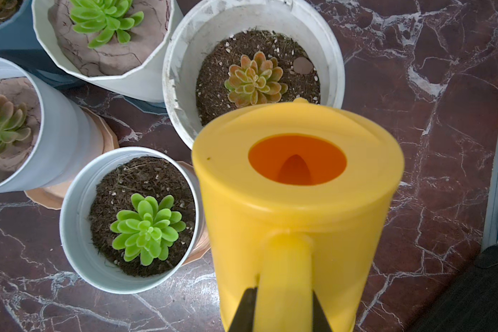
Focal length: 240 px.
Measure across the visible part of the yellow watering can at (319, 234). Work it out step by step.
True span ~ 7.2 cm
Opposite edges: (212, 254), (383, 223)
Apparent span = sqrt((383 - 212)**2 + (254 - 223)**2) = 174 px
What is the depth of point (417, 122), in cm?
37.1
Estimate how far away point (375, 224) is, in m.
0.09
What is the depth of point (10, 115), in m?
0.24
